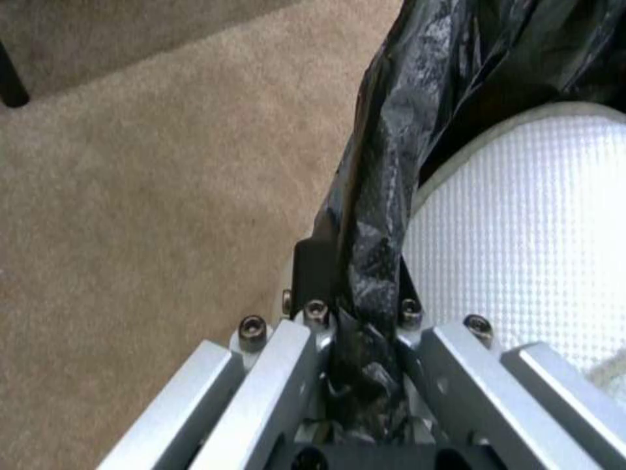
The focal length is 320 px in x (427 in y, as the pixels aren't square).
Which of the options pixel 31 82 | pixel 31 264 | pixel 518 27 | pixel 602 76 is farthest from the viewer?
pixel 31 82

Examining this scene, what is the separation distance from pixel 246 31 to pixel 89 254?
379mm

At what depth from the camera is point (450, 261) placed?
17.7cm

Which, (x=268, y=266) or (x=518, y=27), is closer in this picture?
(x=518, y=27)

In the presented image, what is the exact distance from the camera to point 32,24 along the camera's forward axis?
0.430 m

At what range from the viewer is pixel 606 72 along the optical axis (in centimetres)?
16.0

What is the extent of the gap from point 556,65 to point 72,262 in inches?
18.09

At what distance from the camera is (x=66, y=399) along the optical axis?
1.083ft

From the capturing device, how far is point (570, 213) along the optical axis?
162mm

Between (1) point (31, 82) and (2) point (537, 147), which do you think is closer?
(2) point (537, 147)

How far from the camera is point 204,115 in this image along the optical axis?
48.9cm

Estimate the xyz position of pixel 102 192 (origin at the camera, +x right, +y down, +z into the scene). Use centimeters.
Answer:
(-26.5, -3.7, 40.2)

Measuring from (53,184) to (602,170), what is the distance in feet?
1.674

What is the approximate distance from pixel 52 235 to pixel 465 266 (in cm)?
43.1

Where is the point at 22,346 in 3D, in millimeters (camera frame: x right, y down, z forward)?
(-301, 90, 330)

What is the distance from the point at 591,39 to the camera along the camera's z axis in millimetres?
153

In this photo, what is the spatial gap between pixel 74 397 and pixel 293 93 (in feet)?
1.479

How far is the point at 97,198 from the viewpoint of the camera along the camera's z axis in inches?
15.67

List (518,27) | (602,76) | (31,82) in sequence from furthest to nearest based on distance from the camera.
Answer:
(31,82) → (602,76) → (518,27)

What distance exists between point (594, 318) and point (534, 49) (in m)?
0.101

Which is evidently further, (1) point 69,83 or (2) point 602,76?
(1) point 69,83

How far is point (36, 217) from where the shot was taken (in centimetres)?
36.7

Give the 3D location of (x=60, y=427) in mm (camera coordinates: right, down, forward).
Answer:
(-256, 149, 322)
